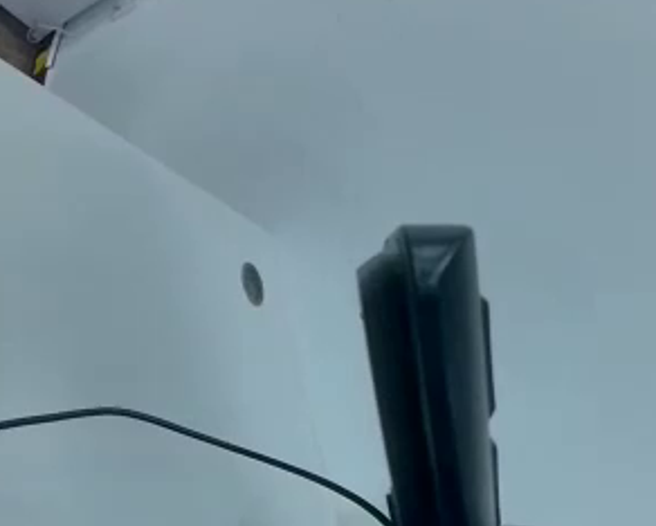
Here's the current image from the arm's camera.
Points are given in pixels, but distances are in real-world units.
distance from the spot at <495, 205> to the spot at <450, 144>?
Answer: 15.4cm
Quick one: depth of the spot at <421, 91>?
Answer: 70.4cm
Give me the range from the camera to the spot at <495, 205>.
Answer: 62.6cm
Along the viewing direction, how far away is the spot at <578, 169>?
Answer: 60.7cm
